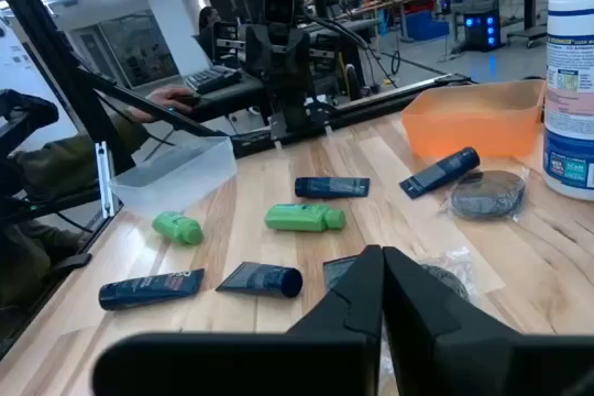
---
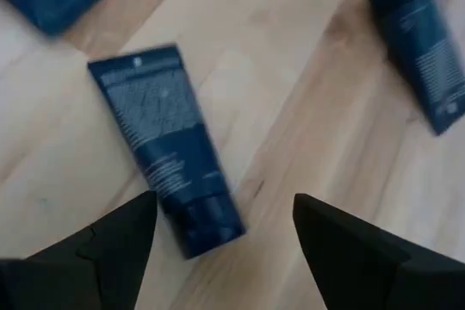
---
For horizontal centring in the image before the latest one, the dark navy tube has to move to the right.
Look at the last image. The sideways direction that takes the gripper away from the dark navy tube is right.
